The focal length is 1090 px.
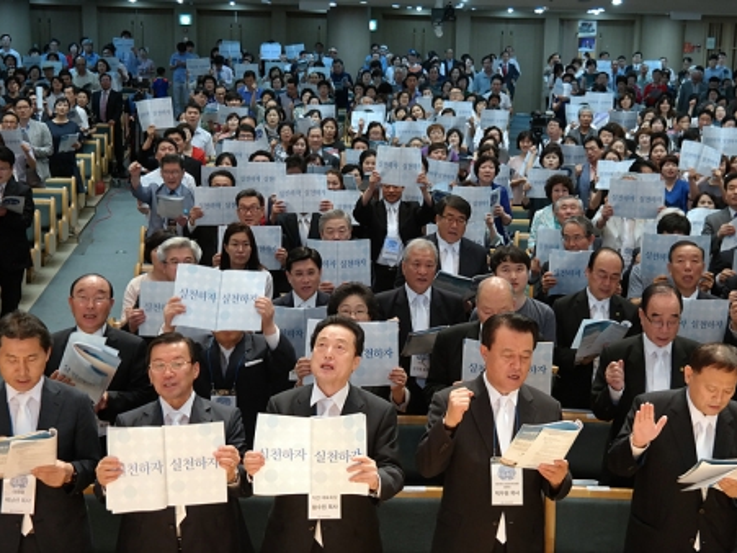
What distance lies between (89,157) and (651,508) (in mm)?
10916

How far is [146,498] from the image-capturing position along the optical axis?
3.70 metres

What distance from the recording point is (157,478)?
3.71 m

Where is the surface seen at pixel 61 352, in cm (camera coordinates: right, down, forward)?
(-136, 34, 485)

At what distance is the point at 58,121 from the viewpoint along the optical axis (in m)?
12.8

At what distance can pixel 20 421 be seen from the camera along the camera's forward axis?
4031 millimetres

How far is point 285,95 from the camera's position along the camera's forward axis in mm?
16703

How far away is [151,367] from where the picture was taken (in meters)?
4.05

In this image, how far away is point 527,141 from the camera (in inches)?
441

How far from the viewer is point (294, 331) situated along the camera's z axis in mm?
5400

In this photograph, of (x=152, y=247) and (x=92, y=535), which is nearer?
(x=92, y=535)

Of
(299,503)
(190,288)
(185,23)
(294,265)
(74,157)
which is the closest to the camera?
(299,503)

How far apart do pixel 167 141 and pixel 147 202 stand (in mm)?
1092

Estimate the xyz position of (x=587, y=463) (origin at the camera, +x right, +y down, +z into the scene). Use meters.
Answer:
(1.07, 0.92, 5.30)

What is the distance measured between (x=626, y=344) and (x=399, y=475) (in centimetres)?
149

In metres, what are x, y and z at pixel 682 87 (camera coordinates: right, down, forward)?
(5.66, -3.41, 19.51)

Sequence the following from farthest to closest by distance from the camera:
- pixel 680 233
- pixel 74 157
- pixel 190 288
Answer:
pixel 74 157 → pixel 680 233 → pixel 190 288

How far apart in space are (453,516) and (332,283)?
103 inches

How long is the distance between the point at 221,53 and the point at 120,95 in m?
7.76

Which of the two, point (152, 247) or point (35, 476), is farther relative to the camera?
point (152, 247)

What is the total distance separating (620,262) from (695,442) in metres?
1.85

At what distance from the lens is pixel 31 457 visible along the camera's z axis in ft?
12.2

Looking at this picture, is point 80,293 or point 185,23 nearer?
point 80,293
